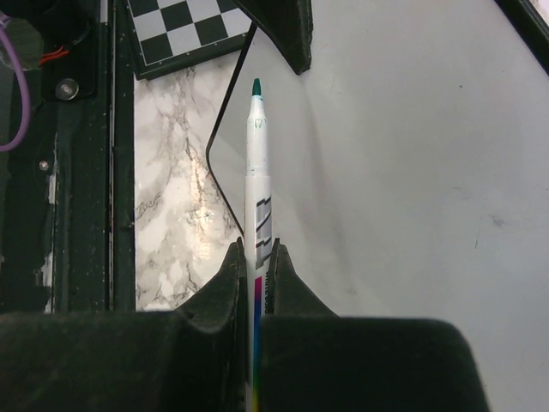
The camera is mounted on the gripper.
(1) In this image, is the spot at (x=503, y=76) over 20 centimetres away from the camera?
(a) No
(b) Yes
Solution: a
